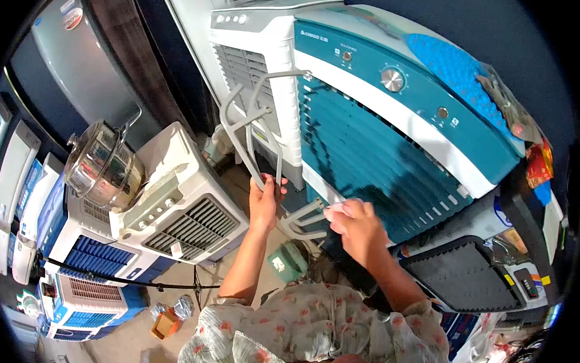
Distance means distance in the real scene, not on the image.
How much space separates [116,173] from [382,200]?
0.960m

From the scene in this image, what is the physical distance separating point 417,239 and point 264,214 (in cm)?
57.7

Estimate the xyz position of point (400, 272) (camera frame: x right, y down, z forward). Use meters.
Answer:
(0.204, 0.163, 0.290)

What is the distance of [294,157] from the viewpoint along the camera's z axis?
1.038 metres

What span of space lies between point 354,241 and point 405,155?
0.258 metres

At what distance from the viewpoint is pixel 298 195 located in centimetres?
146.2

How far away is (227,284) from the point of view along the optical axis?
351 mm

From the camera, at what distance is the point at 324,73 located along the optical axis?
432mm

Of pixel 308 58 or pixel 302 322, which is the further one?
pixel 308 58

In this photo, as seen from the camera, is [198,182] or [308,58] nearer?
[308,58]

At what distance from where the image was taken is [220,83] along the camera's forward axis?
1025 millimetres

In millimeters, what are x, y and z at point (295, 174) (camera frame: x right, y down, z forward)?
(35, -44, 1323)

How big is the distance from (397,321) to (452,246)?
1.396ft

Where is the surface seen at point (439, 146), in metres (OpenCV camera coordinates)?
(0.291, -0.070, 0.296)

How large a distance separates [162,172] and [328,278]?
49.19 inches

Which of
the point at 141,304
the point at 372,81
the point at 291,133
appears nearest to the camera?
the point at 372,81

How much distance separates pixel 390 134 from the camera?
424 millimetres

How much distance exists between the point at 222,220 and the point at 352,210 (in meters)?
0.735

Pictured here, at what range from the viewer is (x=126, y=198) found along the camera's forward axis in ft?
1.701

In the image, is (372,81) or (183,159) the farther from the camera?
(183,159)

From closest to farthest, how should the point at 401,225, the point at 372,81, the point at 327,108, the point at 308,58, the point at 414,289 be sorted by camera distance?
the point at 414,289 → the point at 372,81 → the point at 308,58 → the point at 327,108 → the point at 401,225

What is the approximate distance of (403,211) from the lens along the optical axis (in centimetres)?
55.5

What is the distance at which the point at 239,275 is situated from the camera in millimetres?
353
